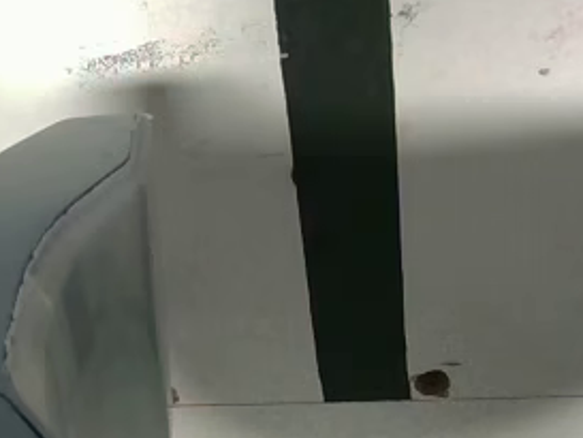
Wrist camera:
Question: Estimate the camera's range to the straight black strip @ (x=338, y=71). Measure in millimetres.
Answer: It's about 158 millimetres away.

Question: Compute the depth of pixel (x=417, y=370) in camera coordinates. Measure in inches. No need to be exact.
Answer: It's roughly 8 inches from the lens.

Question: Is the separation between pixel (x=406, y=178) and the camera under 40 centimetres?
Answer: yes

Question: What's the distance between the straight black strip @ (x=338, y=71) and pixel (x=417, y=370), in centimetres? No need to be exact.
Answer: Approximately 8 centimetres.

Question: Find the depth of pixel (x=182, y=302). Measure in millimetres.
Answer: I'd estimate 190 millimetres.

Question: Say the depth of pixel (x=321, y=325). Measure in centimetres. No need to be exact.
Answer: The depth is 19 centimetres.

